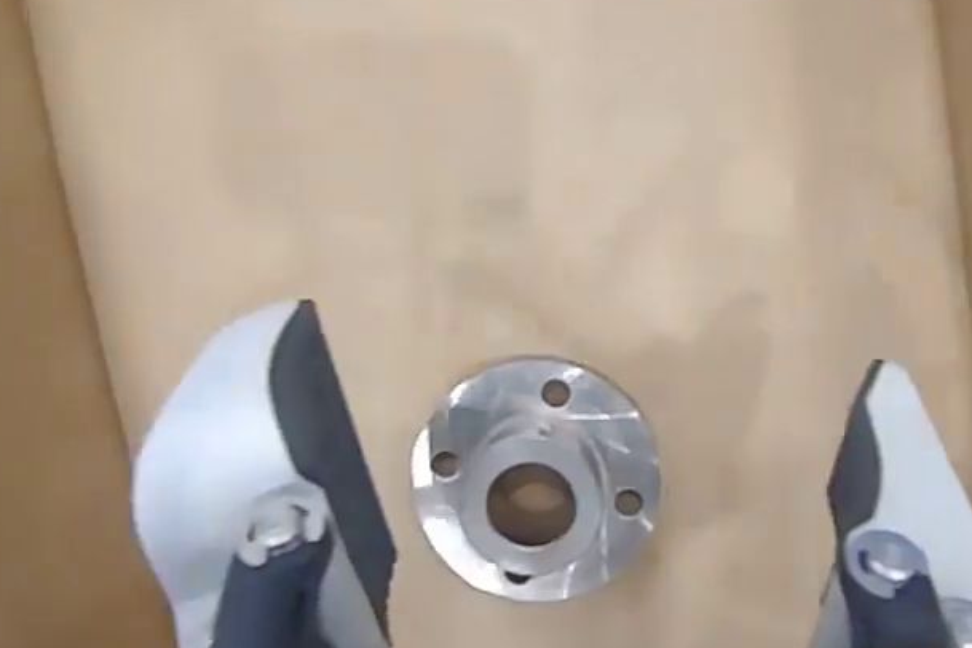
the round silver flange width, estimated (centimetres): 5.6
